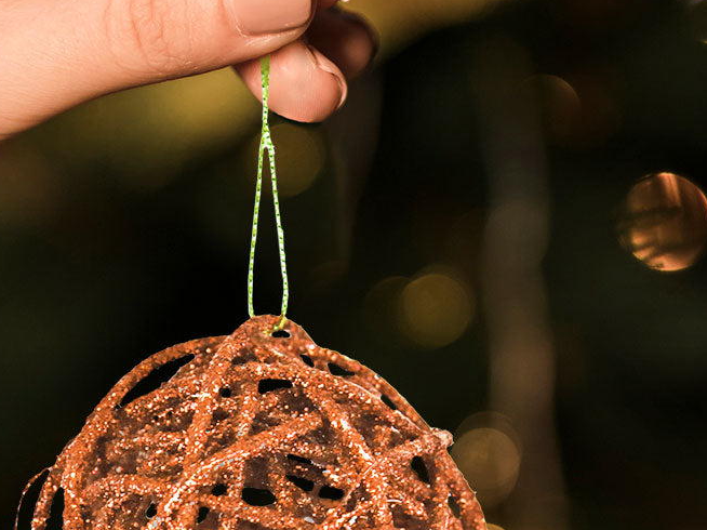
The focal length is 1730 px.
(1) distance camera the green cord
Solution: 26.3 cm.
